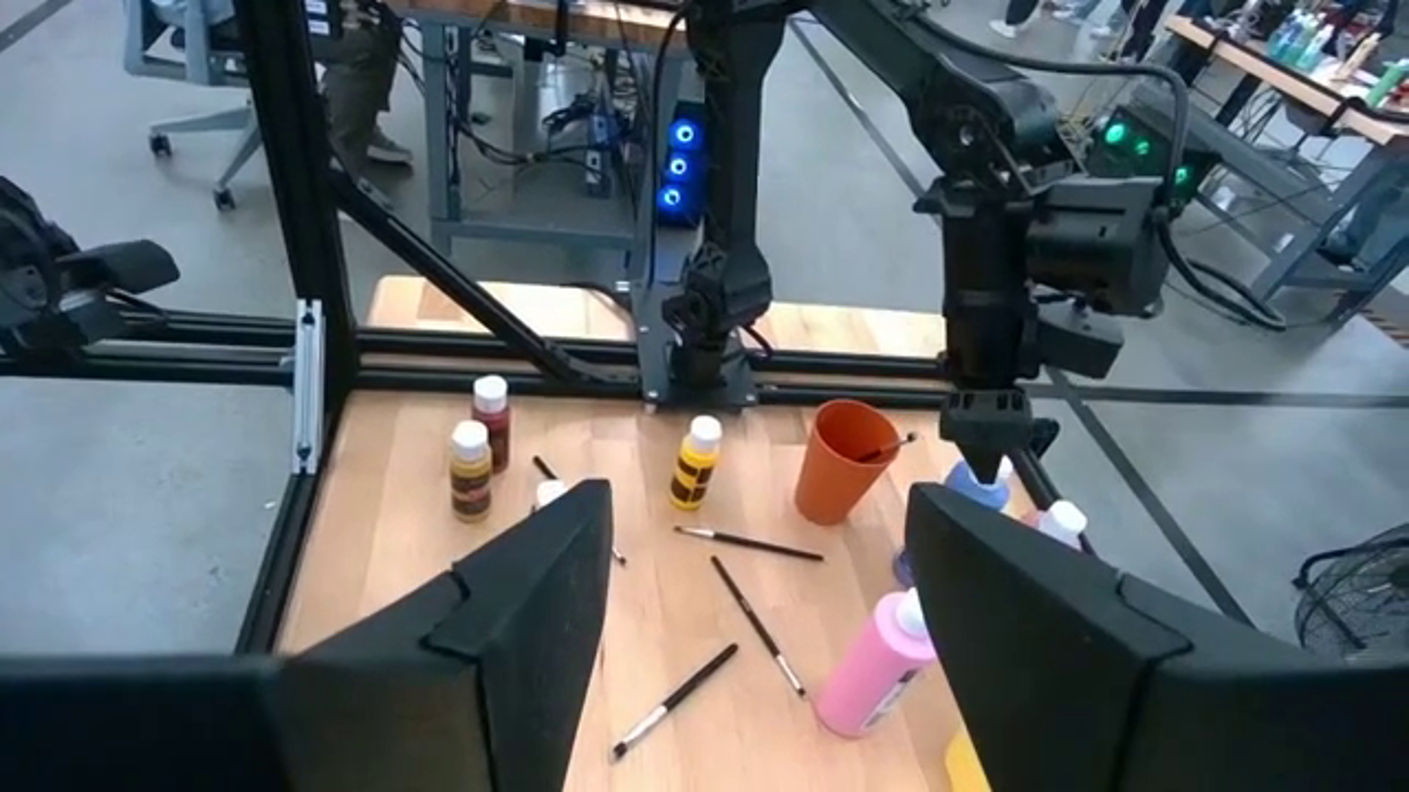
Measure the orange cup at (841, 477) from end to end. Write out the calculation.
Physical span ≈ 12.1 cm
Edge pixels: (826, 524), (866, 405)
Span in pixels = √((866 − 826)² + (524 − 405)²) = 126 px
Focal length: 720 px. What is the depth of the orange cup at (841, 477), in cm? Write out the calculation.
Depth = focal length × physical span ÷ span in pixels = 720 × 12.1 ÷ 126 = 69.1 cm
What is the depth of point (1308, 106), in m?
2.74
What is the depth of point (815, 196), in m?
3.10
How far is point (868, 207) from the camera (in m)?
3.13
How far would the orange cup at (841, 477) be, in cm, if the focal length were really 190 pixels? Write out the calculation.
Depth = focal length × physical span ÷ span in pixels = 190 × 12.1 ÷ 126 = 18.2 cm
